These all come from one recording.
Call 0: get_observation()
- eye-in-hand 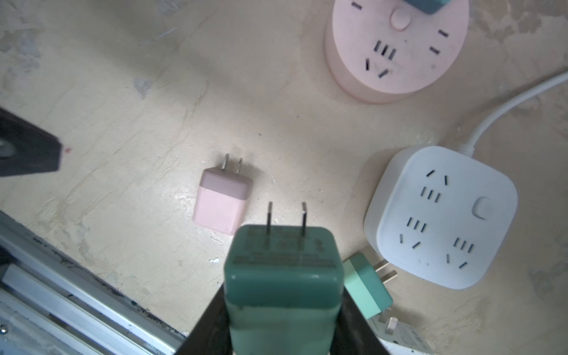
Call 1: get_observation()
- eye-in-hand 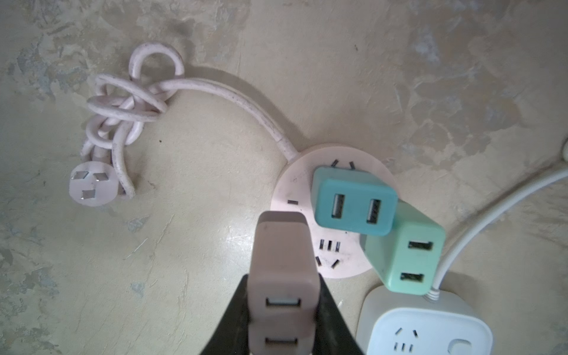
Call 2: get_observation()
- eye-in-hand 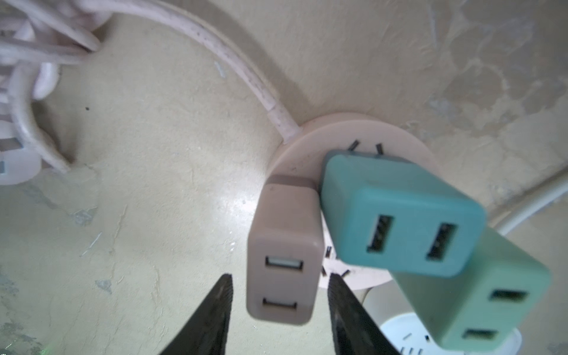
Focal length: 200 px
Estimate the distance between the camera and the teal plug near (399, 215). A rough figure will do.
about 2 inches
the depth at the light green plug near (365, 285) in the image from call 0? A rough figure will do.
about 7 inches
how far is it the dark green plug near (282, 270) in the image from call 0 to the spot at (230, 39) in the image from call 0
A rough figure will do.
about 7 inches
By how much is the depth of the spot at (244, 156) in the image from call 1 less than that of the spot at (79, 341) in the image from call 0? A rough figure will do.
1 inch
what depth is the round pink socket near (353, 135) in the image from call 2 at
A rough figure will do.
about 4 inches
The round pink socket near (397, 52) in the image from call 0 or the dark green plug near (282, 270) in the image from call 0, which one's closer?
the dark green plug
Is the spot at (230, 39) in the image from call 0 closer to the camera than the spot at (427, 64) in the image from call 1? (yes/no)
no
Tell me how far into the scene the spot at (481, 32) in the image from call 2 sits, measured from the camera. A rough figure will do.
about 4 inches
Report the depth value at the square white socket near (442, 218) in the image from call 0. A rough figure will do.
about 6 inches
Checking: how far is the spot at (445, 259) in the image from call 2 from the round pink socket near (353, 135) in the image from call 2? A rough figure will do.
about 2 inches
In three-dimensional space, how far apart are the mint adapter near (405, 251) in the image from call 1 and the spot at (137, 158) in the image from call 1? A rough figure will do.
about 9 inches
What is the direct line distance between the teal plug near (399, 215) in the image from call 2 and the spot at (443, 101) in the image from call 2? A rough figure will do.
about 4 inches
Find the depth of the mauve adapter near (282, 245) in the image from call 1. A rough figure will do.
about 3 inches
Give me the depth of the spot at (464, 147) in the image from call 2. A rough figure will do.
about 5 inches
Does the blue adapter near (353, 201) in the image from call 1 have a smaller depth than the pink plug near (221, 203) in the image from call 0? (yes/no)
yes
